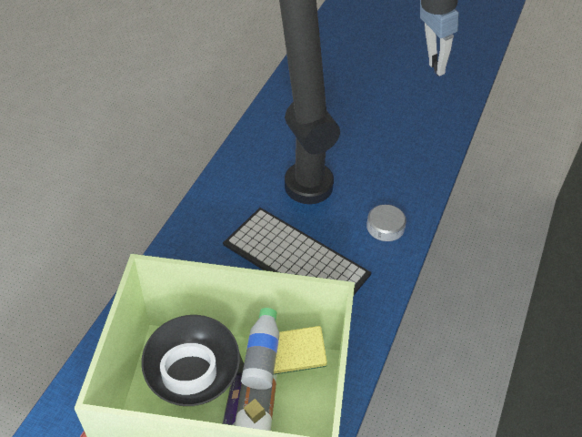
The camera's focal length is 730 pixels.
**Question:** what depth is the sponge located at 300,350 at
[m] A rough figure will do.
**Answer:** It's 1.2 metres away.

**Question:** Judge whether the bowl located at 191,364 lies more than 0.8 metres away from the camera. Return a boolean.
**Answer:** true

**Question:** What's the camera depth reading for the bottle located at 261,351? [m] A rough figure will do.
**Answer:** Its depth is about 1.2 metres.

